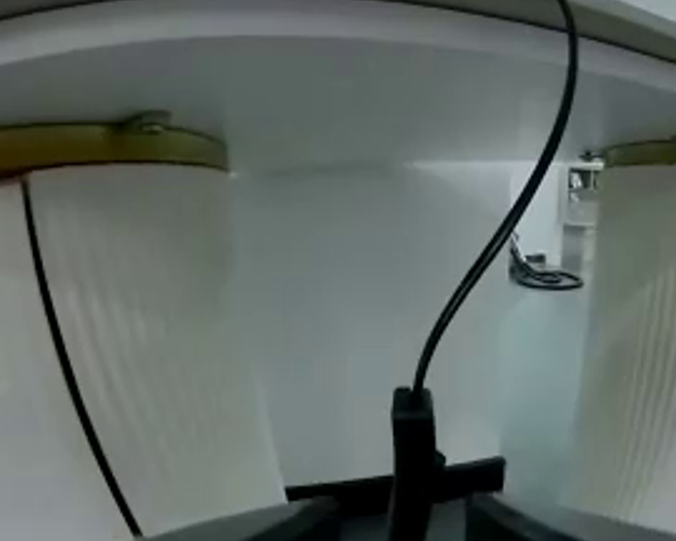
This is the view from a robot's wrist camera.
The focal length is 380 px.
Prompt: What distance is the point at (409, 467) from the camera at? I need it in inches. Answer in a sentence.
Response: From the lens, the point at (409, 467) is about 4.3 in away.

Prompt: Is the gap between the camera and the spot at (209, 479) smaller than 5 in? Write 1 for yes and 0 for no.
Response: 0

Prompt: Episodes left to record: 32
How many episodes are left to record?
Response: 32 episodes

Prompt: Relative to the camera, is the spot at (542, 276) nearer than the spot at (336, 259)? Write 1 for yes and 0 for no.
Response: 0

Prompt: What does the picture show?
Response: A close view of a white surface with ribbed white hose-like tubes held by yellowish bands, black cables, and dark gripper parts at the bottom.

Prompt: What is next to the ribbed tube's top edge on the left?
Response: A yellowish band

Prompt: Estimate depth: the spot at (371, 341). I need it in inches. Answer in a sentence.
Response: The range from the camera to the spot at (371, 341) is 27.5 in.

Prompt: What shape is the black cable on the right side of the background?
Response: Coiled in a loop

